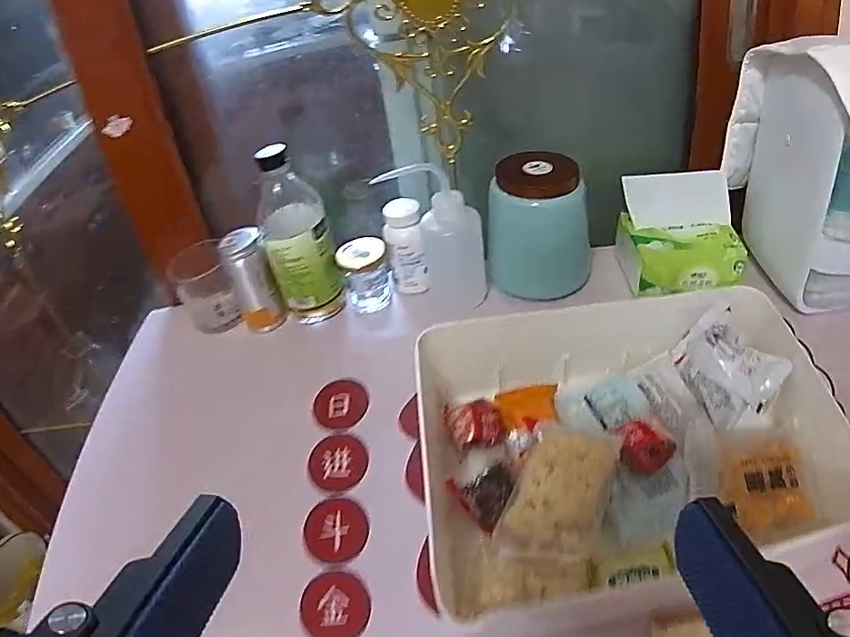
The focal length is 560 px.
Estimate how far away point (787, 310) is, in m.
0.54
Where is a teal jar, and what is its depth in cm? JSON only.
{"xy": [537, 190], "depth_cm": 51.8}
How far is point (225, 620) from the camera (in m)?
0.37
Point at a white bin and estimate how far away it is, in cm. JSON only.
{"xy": [472, 358], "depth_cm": 47.6}
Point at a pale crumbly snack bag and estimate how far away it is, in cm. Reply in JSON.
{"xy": [553, 513], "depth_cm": 35.6}
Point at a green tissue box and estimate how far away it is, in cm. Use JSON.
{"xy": [674, 260], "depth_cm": 54.0}
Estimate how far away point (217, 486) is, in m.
0.47
